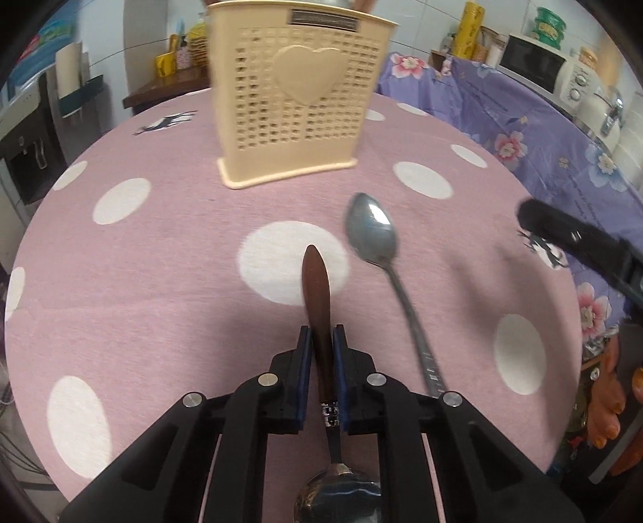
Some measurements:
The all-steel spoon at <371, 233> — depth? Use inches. 6 inches
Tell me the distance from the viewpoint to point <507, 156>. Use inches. 22 inches
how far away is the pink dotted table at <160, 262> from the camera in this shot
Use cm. 14 centimeters
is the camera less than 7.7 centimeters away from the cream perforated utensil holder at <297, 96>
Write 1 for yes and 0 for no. 0
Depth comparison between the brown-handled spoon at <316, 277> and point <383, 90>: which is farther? Point <383, 90>
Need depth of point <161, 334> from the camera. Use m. 0.12 meters
